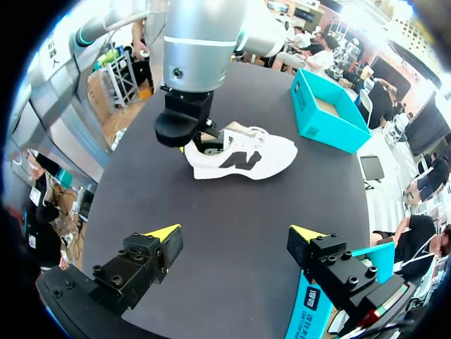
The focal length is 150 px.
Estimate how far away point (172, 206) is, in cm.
34.3
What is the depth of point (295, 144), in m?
0.482
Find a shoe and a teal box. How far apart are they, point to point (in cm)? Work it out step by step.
Shoe: at (256, 155), depth ≈ 34.2 cm
Teal box: at (345, 132), depth ≈ 42.6 cm
Difference across the image ≈ 37.8 cm
Depth difference = 42.6 − 34.2 = 8.4 cm
Total distance = √(difference across the image² + depth difference²) = √(37.8² + 8.4²) = 38.7 cm
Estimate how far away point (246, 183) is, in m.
0.395
